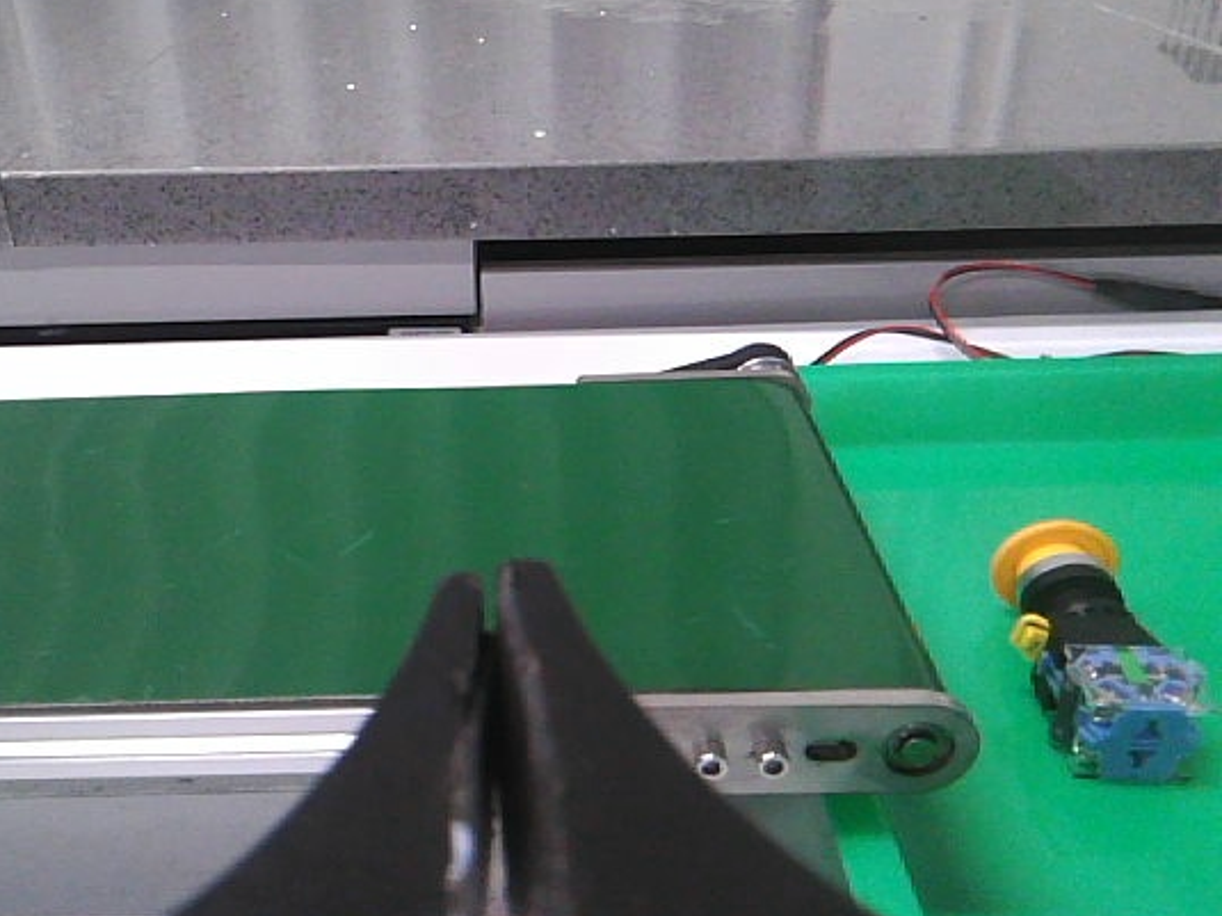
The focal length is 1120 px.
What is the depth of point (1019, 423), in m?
0.467
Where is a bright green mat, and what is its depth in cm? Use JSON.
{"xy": [1040, 446], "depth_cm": 46.7}
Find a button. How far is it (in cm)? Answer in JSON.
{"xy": [1090, 645], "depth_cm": 32.1}
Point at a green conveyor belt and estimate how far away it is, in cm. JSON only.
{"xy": [288, 537], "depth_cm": 31.9}
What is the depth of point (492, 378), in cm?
54.6
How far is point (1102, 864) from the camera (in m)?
0.292
